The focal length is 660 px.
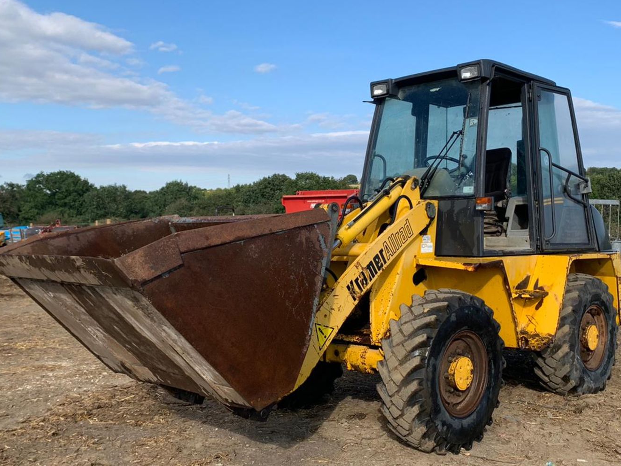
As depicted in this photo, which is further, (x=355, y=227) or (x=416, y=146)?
(x=416, y=146)

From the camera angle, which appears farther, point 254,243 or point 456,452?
point 456,452

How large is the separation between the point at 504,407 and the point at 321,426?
1712mm

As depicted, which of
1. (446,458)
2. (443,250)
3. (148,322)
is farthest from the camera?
(443,250)

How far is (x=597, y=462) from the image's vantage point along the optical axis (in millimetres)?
4620

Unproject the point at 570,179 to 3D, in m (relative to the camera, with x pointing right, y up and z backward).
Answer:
(2.70, 0.55, -6.77)

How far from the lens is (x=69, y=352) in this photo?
900 cm

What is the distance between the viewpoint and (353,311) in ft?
16.6

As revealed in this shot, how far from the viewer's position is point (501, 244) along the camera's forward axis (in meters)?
5.98

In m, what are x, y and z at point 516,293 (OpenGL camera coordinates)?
(1.79, -0.53, -5.70)

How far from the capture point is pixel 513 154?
6.23 metres

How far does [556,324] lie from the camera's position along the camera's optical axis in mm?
5921

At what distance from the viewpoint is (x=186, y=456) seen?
4853mm

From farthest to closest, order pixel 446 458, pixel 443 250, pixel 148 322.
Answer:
pixel 443 250
pixel 446 458
pixel 148 322

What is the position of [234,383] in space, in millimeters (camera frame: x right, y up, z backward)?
(-438, -867, -3852)

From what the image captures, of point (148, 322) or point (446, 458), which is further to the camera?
point (446, 458)

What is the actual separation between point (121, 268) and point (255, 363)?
104 centimetres

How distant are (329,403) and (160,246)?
10.4ft

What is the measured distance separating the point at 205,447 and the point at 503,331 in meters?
2.73

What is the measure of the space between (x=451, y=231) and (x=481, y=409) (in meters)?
1.45

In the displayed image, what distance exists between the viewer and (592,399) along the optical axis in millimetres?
6153

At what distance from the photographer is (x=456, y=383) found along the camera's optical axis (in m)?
4.76

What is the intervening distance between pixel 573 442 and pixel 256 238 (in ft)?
10.0
